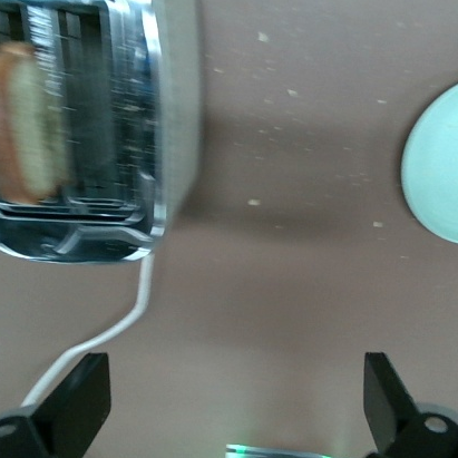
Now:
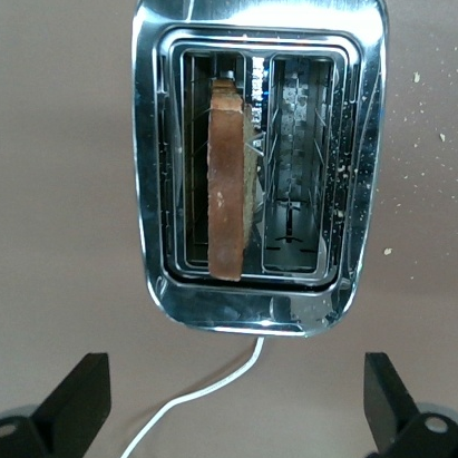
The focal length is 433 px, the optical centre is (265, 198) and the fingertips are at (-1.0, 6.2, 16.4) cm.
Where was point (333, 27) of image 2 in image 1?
out of view
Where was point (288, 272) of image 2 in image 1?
[96, 203]
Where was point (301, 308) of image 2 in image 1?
[113, 236]
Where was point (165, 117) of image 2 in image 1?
out of view
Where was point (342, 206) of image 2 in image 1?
[134, 142]
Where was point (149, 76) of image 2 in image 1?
out of view
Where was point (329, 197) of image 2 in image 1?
[119, 134]
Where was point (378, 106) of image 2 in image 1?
[148, 50]
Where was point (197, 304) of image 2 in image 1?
[22, 235]
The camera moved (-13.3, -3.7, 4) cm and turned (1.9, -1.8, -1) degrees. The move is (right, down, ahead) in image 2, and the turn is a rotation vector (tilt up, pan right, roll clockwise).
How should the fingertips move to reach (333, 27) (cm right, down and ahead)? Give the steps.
Match in image 1: out of view, so can't triangulate
Depth by eye ≈ 23.9 cm
Right of the camera = (x - centre x) * depth / focal length = (333 - 265) * 23.9 / 433 = 3.8 cm
Down from the camera = (y - centre y) * depth / focal length = (27 - 198) * 23.9 / 433 = -9.4 cm
Offset = (right, down, depth) - fingertips = (3.8, -9.4, 23.9) - (-1.0, 6.2, 16.4) = (4.8, -15.6, 7.5) cm
Would the fingertips close on that exact spot? no
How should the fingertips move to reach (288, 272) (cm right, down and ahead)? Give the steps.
Match in image 1: (96, 203)
Lens distortion: small
With the camera's turn undone = (96, 203) rotated by (-1.9, 1.8, 1) degrees = (111, 214)
Parallax in x = 111 - 288 = -177 px
Pixels from centre = 111 - 265 = -154 px
Depth = (focal length * move right - pixels from centre * move ahead) / parallax = (433 * (-13.3) - (-154) * 4) / (-177) = (-5758.9 - (-616)) / (-177) = -5142.9 / (-177) = 29.1 cm
Right of the camera = (x - centre x) * depth / focal length = (288 - 265) * 29.1 / 433 = 1.5 cm
Down from the camera = (y - centre y) * depth / focal length = (272 - 198) * 29.1 / 433 = 5.0 cm
Offset = (right, down, depth) - fingertips = (1.5, 5.0, 29.1) - (-1.0, 6.2, 16.4) = (2.5, -1.2, 12.7) cm
Would the fingertips close on that exact spot? no
